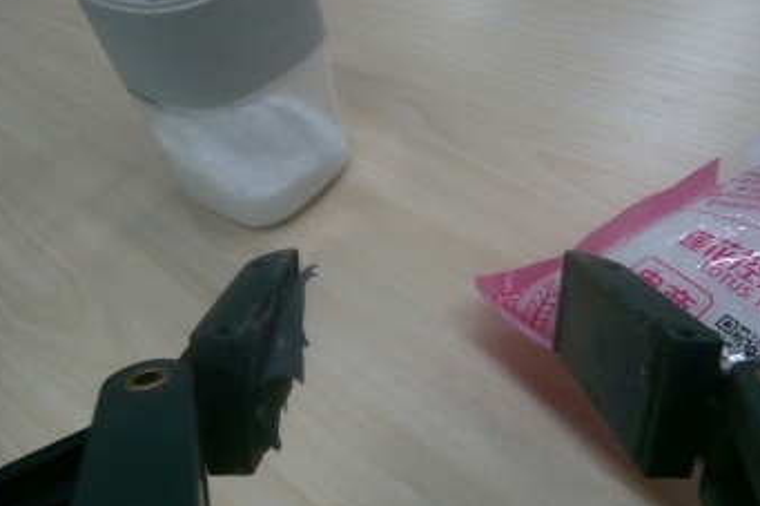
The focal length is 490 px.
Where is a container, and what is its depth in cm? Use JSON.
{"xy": [212, 43], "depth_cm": 15.5}
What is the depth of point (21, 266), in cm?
22.7
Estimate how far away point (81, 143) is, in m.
0.284
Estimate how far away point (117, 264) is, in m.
0.222
